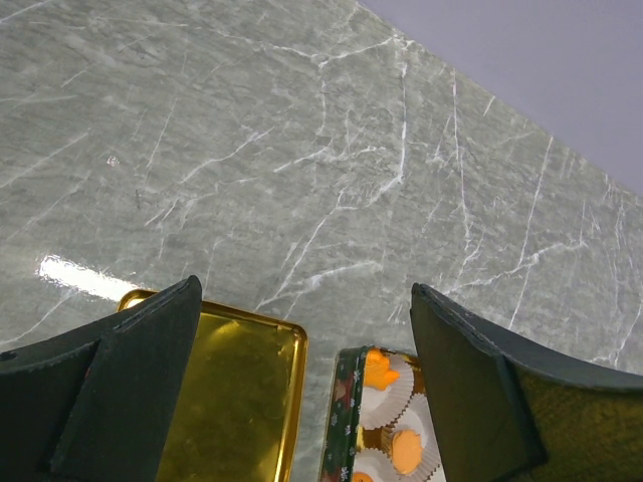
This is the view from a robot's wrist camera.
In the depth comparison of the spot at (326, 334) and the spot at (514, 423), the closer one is the spot at (514, 423).
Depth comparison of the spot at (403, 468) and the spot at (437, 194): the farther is the spot at (437, 194).
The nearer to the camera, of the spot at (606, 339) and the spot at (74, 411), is the spot at (74, 411).
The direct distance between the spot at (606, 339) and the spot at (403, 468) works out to 45.0 centimetres.
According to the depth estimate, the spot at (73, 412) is 7.5 centimetres from the camera.
